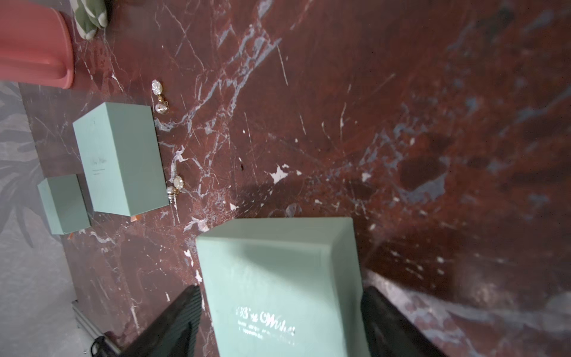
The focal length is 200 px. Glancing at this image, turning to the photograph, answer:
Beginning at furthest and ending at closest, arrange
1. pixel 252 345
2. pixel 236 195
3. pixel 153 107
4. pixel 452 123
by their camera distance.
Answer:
pixel 153 107 → pixel 236 195 → pixel 252 345 → pixel 452 123

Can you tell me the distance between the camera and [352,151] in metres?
0.103

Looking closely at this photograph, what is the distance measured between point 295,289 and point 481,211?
8.2 cm

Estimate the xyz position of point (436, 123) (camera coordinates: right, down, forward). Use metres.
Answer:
(0.066, -0.022, 0.084)

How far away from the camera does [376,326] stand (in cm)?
8.0

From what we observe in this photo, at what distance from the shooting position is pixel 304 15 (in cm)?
10.4

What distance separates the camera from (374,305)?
82 mm

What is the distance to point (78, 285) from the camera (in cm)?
50.9

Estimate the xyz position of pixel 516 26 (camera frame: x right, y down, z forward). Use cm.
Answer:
(8.1, -4.8, 6.8)

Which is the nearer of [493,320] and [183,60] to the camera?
[493,320]

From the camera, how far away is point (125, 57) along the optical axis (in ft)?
0.662

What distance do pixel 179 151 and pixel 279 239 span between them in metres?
0.135

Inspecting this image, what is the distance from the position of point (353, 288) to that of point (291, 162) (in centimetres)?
7.0

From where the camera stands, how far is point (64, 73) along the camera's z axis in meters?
0.258

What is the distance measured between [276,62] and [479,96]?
0.094 metres

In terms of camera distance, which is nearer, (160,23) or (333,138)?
(333,138)

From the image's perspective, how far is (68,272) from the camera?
0.594 meters

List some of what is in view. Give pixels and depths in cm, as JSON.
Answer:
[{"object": "marble", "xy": [401, 93], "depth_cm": 8.8}, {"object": "mint jewelry box", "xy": [277, 263], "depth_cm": 9.0}]
